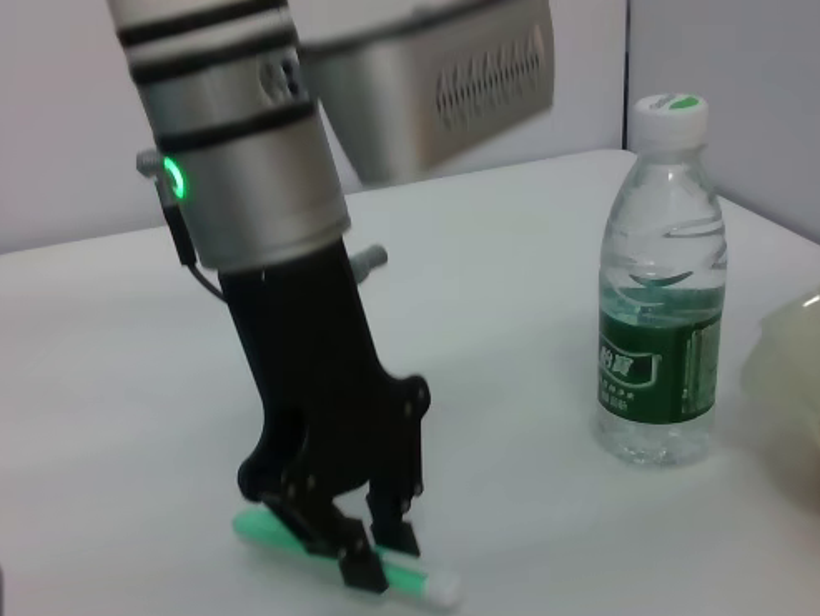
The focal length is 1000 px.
Measured along its longest side, the bottle is about 17.9 centimeters.
From the viewpoint of this photo, the bottle is 45.7 centimeters away.
The bottle is approximately 5.7 centimeters in width.
